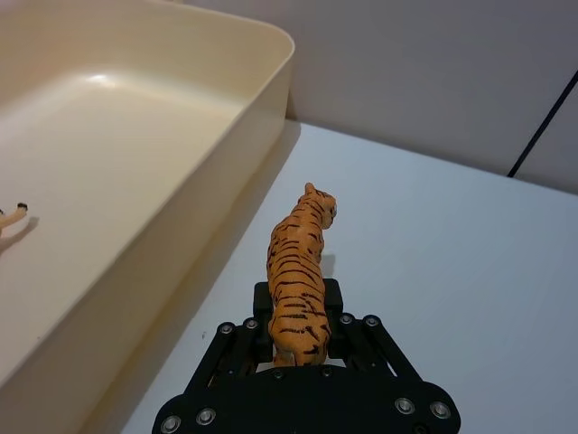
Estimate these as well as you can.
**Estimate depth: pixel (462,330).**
approximately 21.0 cm

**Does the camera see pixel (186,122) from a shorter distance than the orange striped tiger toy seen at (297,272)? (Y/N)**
N

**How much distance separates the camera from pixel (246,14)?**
approximately 29.3 cm

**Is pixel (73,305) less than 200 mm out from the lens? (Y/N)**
Y

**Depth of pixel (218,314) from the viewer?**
approximately 20.9 cm

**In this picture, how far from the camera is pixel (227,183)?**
approximately 22.2 cm

